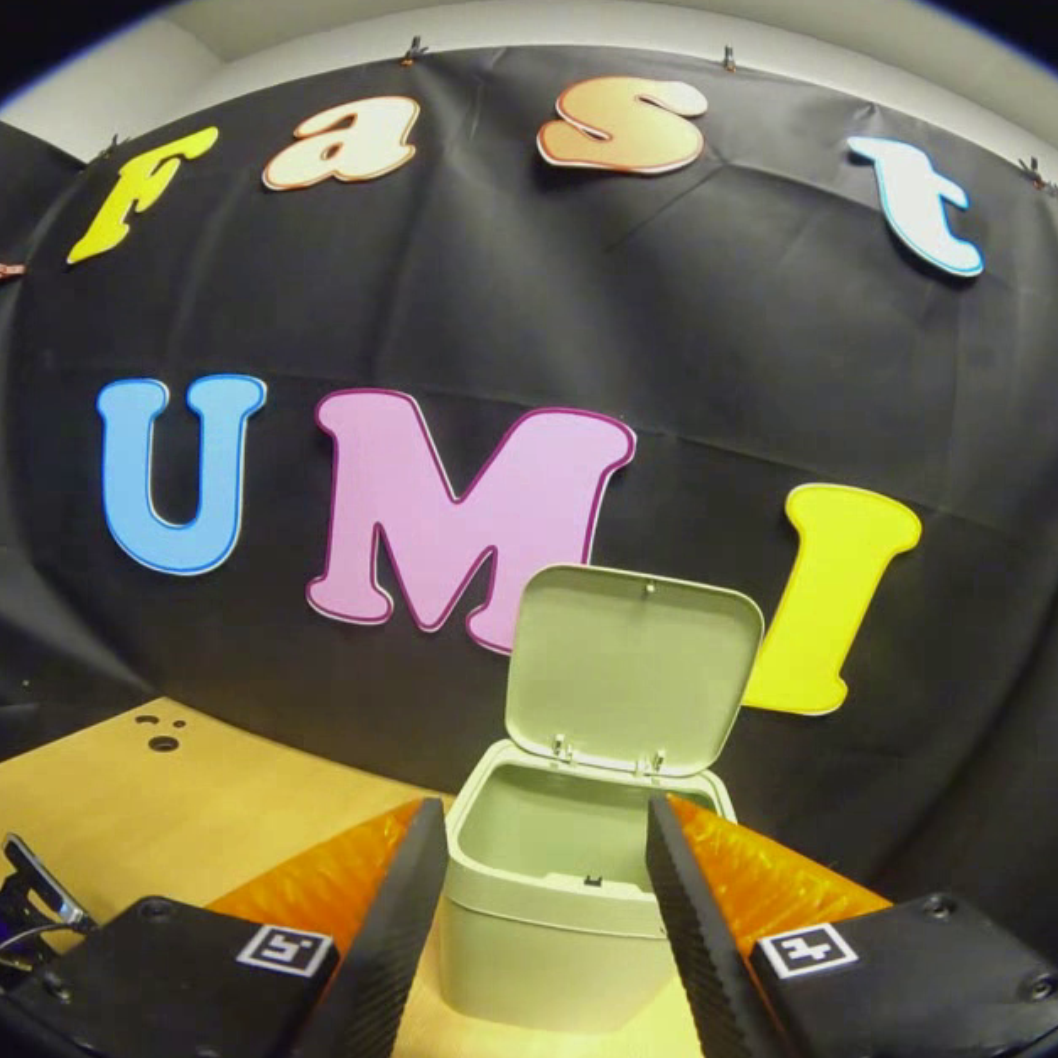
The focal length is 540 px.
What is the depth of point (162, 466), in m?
0.560
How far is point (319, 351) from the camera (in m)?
0.508
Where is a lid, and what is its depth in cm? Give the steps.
Position in the image: (633, 653)
Opposite edges: (511, 651), (744, 691)
Apparent span = √((744 - 511)² + (691 - 651)²) = 236 px
Physical span ≈ 18.7 cm
Distance from the camera = focal length · physical span / apparent span = 540 · 18.7 / 236 = 42.8 cm
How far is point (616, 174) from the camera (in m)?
0.425
